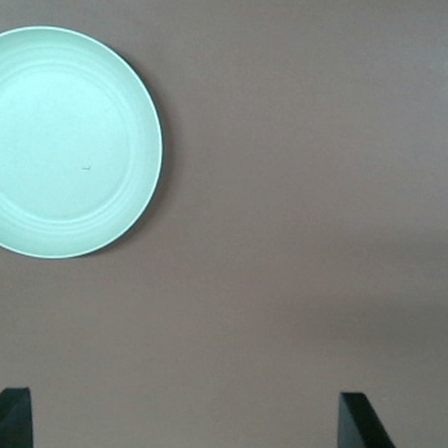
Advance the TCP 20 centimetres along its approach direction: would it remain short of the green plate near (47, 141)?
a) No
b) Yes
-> b
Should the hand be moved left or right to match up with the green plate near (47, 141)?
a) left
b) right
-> a
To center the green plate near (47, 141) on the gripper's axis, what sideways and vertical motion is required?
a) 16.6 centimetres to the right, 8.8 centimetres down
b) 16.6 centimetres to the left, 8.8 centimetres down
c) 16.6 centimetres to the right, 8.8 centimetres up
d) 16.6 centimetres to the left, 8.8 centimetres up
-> d
